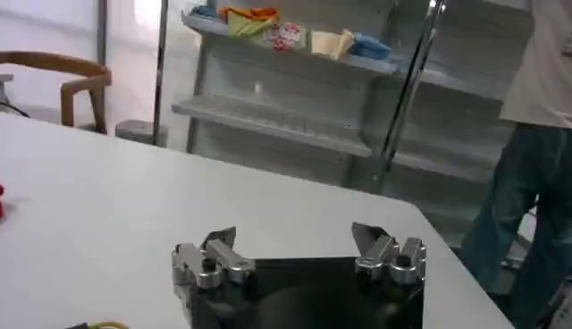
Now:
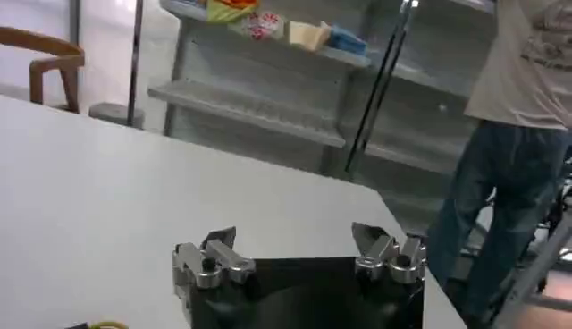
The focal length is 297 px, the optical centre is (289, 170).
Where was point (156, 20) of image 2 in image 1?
[178, 37]
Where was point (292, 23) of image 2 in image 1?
[314, 33]
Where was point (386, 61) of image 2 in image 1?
[413, 67]
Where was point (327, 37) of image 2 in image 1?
[350, 45]
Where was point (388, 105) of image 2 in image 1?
[414, 111]
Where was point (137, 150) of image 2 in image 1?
[165, 172]
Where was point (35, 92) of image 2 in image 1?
[66, 113]
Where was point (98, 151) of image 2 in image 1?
[127, 174]
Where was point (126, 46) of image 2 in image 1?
[150, 65]
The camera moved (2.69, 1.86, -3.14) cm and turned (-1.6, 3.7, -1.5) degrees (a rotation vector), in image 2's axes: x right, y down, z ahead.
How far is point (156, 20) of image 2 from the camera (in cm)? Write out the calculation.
Same point in image 1: (178, 37)
Lens distortion: small
With the camera's turn undone = (178, 37) rotated by (1.6, -3.7, 1.5) degrees = (158, 20)
Shift in x = 158 - 156 = 2 px, too small to triangulate
Depth by eye ≈ 121.6 cm
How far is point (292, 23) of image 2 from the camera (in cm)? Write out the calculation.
Same point in image 1: (314, 33)
Lens distortion: small
With the camera's turn undone = (314, 33) rotated by (1.6, -3.7, 1.5) degrees = (299, 24)
Shift in x = 299 - 292 = 7 px, too small to triangulate
Depth by eye ≈ 119.1 cm
